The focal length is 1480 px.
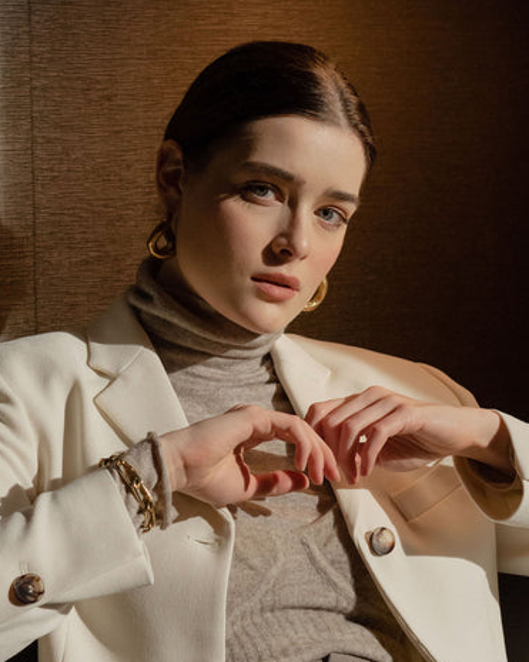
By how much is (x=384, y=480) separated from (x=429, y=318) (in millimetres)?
614

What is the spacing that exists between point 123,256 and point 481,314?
607 millimetres

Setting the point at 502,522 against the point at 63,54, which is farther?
the point at 63,54

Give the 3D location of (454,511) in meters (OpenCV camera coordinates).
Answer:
(0.22, 0.21, 1.72)

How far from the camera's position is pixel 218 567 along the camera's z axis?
1.49 meters

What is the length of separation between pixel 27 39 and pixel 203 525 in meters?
0.76

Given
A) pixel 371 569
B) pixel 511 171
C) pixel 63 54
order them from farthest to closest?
pixel 511 171 → pixel 63 54 → pixel 371 569

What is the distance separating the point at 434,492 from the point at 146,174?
24.8 inches

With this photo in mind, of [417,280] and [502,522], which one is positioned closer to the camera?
[502,522]

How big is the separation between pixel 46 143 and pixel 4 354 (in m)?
0.49

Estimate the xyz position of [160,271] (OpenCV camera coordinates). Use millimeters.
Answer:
(-120, -67, 1713)

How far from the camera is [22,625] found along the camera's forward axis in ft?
4.32

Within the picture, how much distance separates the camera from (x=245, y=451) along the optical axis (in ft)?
5.23

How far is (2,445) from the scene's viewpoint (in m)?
1.47

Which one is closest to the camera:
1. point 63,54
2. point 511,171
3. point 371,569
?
point 371,569

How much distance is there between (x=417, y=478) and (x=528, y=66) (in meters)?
0.89

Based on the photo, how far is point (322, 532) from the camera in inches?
63.8

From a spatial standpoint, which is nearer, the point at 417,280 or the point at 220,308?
the point at 220,308

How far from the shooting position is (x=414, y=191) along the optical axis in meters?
2.26

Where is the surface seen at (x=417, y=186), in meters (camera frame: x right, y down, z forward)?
(0.23, -0.22, 2.26)

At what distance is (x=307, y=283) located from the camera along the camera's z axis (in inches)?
63.4

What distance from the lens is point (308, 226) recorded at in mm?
1588

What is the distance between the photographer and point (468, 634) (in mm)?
1637
